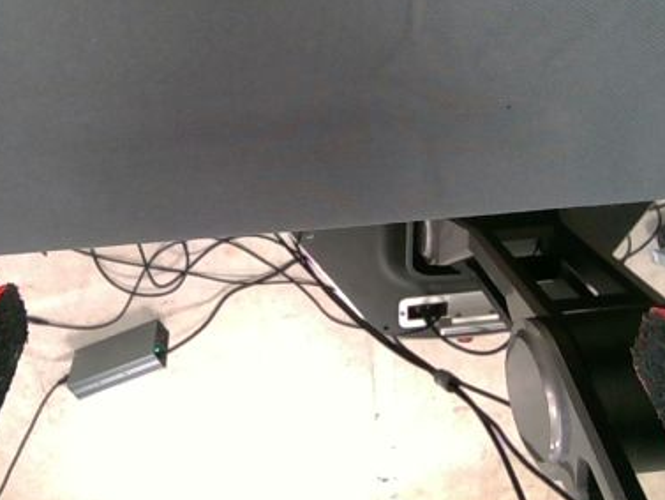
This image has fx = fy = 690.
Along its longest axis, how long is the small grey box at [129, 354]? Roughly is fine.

0.2 m

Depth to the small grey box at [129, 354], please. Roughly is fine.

1.4 m

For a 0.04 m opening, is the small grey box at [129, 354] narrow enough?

no

